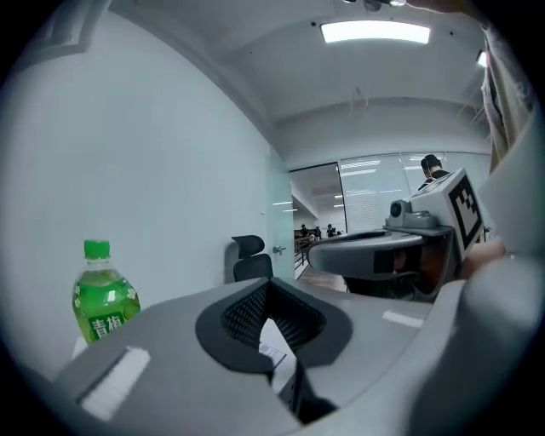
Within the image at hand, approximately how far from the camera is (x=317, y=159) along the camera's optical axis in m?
2.137

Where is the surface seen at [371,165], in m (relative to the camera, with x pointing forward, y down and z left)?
(1.734, -0.853, -1.647)

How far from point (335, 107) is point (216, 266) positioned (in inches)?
119.31

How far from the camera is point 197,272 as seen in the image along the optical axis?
26.21 inches

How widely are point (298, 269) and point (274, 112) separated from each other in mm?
3797

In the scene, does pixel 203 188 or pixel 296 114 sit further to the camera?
pixel 296 114

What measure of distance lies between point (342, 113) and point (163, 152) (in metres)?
2.855

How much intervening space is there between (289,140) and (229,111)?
1707 mm

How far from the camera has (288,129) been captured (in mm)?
2429

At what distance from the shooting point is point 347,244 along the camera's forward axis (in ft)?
0.327

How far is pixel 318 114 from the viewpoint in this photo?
2.073 metres

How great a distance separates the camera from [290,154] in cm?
237.1

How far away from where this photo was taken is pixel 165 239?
524 millimetres

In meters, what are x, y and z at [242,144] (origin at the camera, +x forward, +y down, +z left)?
(1.169, -0.730, 0.303)

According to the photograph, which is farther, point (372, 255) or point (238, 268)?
point (238, 268)

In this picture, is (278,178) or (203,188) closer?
(203,188)

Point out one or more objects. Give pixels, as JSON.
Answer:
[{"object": "bottle", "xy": [105, 302]}]

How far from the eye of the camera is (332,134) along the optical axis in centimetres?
205.4
